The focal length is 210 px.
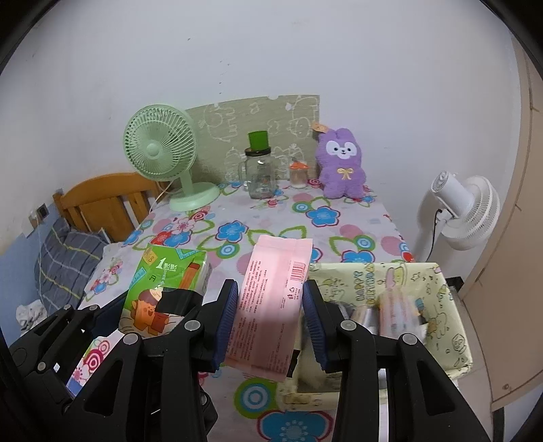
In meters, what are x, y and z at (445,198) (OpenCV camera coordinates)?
(0.564, -0.112, 0.492)

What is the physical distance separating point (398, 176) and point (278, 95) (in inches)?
19.47

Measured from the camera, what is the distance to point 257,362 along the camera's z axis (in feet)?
0.32

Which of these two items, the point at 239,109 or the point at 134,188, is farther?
the point at 134,188

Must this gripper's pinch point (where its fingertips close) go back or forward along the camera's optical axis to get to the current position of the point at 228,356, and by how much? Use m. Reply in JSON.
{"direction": "back", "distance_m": 0.028}

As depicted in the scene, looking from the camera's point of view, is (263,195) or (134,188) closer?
(263,195)

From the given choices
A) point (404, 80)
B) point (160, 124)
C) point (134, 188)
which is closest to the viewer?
point (160, 124)

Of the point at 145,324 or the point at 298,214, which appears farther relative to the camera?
the point at 298,214

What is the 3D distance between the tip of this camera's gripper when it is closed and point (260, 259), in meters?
0.02

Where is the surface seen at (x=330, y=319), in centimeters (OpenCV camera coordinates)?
(2.6, 3.7, 8.1)

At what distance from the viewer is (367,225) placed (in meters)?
0.45

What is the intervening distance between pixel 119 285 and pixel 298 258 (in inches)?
16.66

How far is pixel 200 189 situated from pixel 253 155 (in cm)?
23.0

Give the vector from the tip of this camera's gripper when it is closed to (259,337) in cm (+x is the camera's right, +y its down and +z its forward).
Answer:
(-0.7, 2.1, -2.5)

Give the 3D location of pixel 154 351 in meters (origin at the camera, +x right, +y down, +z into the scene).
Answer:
(-0.045, 0.045, 0.062)

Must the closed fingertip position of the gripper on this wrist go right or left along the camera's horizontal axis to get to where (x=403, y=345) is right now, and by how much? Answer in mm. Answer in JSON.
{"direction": "right", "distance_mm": 51}

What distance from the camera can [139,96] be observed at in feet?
1.70

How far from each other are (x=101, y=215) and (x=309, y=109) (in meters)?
1.05

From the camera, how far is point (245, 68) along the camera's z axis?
47.9cm

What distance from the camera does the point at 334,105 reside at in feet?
1.74

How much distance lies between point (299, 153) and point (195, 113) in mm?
373

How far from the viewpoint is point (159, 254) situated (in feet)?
0.42

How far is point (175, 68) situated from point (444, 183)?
0.93m

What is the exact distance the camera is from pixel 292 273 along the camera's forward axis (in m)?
0.12

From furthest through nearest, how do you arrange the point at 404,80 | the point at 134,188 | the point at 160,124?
the point at 134,188
the point at 404,80
the point at 160,124

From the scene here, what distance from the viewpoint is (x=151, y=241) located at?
18.72 inches

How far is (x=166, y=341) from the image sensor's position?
0.221ft
